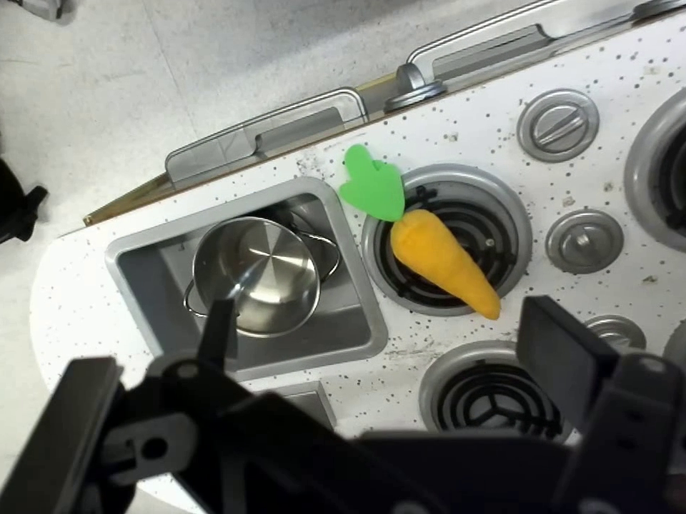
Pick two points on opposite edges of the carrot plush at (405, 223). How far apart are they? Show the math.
Real span ≈ 17.3 cm
Opposite edges: (345, 156), (490, 318)
Span in pixels = √((490 - 345)² + (318 - 156)²) = 217 px
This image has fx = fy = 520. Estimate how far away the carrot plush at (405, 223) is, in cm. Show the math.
Distance from the camera = focal length × real span / span in pixels = 520 × 17.3 / 217 = 41.5 cm
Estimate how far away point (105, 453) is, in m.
0.09
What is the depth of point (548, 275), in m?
0.42
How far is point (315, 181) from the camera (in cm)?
44.4
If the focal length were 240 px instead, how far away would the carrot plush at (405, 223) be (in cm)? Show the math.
Distance from the camera = focal length × real span / span in pixels = 240 × 17.3 / 217 = 19.1 cm
